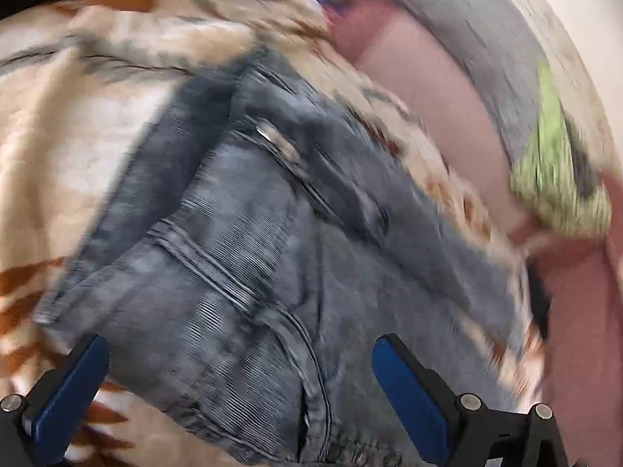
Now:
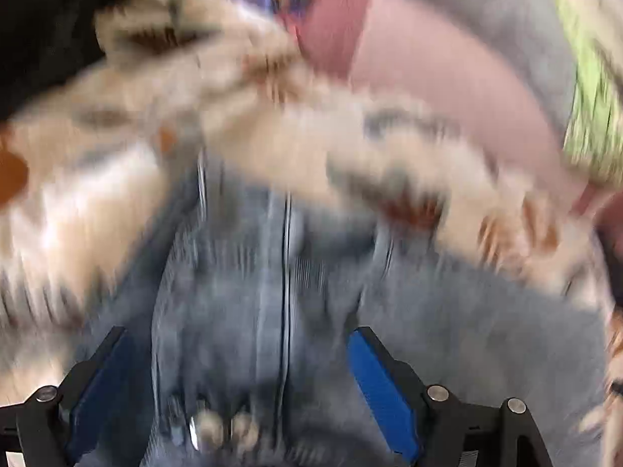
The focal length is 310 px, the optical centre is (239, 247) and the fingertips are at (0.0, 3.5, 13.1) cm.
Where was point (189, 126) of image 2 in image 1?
[264, 31]
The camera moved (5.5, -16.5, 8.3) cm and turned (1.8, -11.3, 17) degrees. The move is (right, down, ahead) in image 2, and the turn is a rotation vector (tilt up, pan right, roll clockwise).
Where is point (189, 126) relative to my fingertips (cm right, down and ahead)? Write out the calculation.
Match in image 1: (264, 31)
Lens distortion: too large to triangulate
Estimated depth ~ 22.7 cm
Right of the camera ~ -3.9 cm
Down from the camera ~ -9.5 cm
Offset = (right, down, depth) - fingertips = (-3.9, -9.5, 22.7) - (0.0, 3.5, 13.1) = (-3.9, -13.0, 9.6) cm
Would the fingertips close on that exact spot? no
